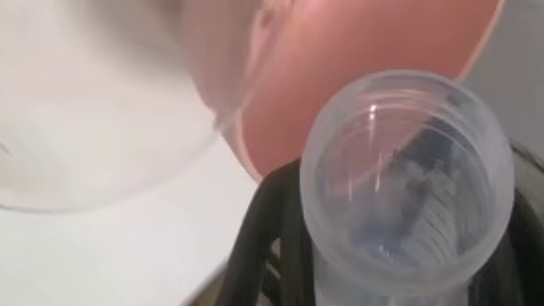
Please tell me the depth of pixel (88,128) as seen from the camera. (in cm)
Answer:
Roughly 26.8 cm.
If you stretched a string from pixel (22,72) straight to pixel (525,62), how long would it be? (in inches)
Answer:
Roughly 16.2 in.
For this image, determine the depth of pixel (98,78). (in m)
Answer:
Roughly 0.263 m.
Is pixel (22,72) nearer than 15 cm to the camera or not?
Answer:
No.
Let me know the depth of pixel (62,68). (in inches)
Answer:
Roughly 9.8 in.
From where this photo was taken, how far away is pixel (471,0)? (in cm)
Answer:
Roughly 29.1 cm.
